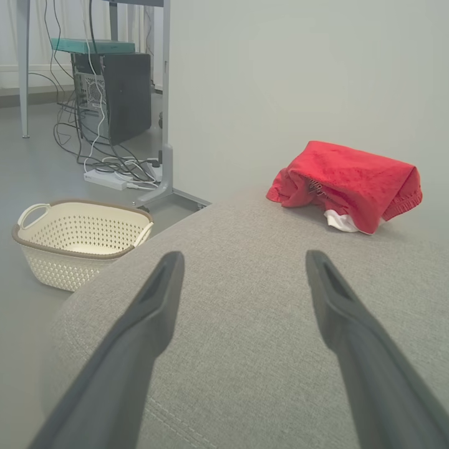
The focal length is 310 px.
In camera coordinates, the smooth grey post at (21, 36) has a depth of 1413 mm.
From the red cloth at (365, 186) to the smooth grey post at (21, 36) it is 1786 mm.
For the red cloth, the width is 93 mm.
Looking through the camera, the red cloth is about 401 mm away.
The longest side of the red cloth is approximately 178 mm.
